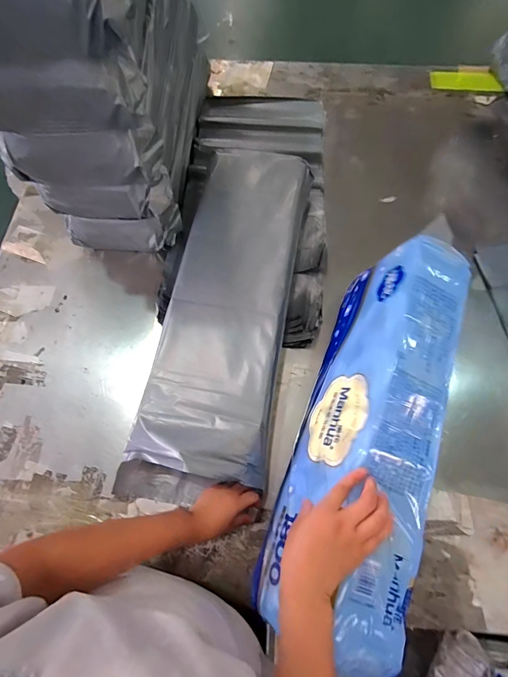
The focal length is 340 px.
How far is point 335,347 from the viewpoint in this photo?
0.65 metres

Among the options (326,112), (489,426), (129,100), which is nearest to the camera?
(129,100)

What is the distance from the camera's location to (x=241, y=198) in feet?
2.27

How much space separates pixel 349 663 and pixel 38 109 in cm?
82.9

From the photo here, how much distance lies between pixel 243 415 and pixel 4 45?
59.2 cm

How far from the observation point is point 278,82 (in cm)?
102.9

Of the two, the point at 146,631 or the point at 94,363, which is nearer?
the point at 146,631

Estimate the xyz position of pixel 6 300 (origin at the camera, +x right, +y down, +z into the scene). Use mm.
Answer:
(-564, -87, 771)

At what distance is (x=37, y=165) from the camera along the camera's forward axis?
0.57 metres

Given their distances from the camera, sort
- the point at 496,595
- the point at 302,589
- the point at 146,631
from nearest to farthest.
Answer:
the point at 146,631
the point at 302,589
the point at 496,595

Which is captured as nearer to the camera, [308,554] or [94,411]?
[308,554]

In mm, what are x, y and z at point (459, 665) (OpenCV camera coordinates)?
(284, 452, 469)

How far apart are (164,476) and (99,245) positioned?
0.54 meters

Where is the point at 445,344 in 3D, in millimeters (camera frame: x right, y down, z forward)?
(291, 9, 514)

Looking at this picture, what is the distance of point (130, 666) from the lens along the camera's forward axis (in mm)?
228

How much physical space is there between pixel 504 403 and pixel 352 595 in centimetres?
53.0

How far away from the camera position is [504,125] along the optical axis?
1.00 metres

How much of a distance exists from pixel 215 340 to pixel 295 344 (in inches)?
7.39

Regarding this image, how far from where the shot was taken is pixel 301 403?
27.03 inches

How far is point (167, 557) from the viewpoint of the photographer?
580 millimetres

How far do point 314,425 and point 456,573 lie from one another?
350 mm

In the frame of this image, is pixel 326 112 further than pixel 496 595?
Yes

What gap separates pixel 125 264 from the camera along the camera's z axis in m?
0.83
